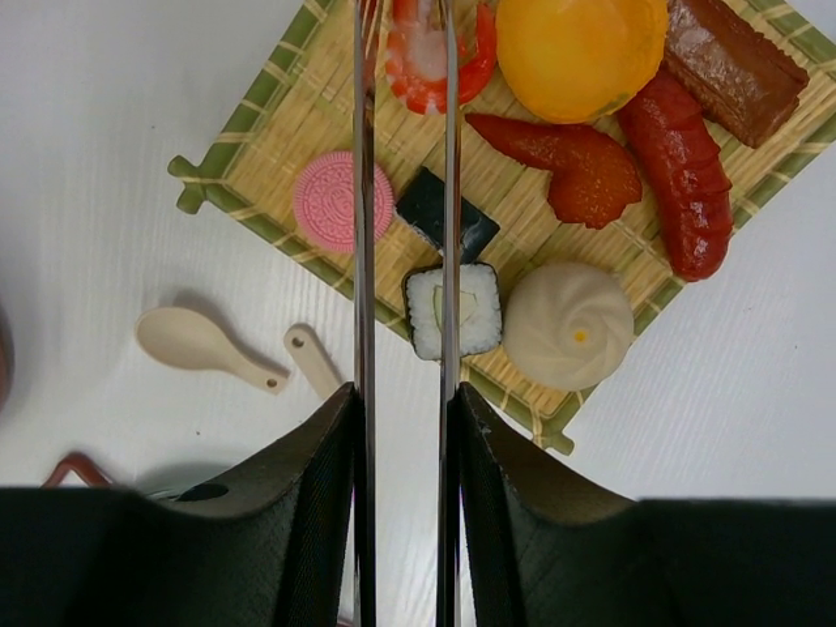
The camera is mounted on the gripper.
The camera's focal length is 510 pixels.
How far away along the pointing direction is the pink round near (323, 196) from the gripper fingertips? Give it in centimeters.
Roughly 10.6 centimeters
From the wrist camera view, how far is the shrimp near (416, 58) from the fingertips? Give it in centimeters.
Roughly 13.6 centimeters
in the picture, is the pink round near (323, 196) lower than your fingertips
No
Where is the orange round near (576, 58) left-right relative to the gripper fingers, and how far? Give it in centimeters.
Right 6.5 centimeters
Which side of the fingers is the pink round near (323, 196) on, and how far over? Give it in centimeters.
Left 3.8 centimeters
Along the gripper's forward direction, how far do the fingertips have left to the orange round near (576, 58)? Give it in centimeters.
Roughly 12.0 centimeters
